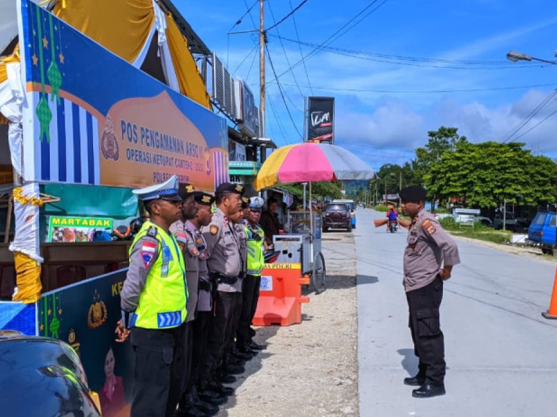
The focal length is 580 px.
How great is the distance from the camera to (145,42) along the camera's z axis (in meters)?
6.05

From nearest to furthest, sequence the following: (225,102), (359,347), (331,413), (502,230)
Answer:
(331,413) < (359,347) < (225,102) < (502,230)

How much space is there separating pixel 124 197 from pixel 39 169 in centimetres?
702

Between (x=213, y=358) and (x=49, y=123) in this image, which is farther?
(x=213, y=358)

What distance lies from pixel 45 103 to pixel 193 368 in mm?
2583

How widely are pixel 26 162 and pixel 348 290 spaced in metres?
9.67

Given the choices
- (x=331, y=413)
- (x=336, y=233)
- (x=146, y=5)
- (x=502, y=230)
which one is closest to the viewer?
(x=331, y=413)

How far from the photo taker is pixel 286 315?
872 cm

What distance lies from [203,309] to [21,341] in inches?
108

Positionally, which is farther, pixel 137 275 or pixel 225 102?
pixel 225 102

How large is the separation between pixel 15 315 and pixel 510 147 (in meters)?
47.7

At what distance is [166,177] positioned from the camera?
5849 millimetres

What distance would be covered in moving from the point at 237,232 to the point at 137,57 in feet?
6.78

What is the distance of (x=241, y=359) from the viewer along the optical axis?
21.9 ft

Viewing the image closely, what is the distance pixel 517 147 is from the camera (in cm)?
4641

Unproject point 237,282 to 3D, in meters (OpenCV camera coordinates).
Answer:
(-0.40, 0.73, 5.61)

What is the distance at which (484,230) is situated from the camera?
39.6m

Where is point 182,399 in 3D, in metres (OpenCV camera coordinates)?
(-0.80, 1.59, 4.80)

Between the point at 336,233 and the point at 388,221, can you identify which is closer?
the point at 388,221

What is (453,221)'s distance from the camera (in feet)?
144

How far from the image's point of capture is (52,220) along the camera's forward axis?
11328 mm

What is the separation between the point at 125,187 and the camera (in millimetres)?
4824

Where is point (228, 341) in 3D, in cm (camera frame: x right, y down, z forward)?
(-52, 136, 591)
